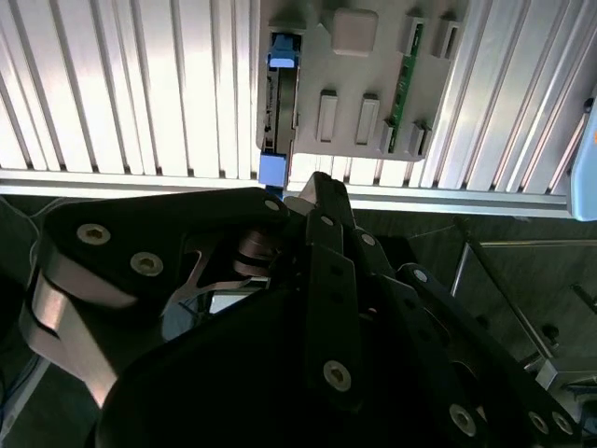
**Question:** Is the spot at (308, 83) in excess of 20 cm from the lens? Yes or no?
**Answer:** Yes

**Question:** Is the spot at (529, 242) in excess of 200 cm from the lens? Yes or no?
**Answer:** No

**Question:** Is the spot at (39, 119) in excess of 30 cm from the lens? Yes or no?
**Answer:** Yes

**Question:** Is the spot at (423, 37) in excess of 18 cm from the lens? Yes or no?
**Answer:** Yes

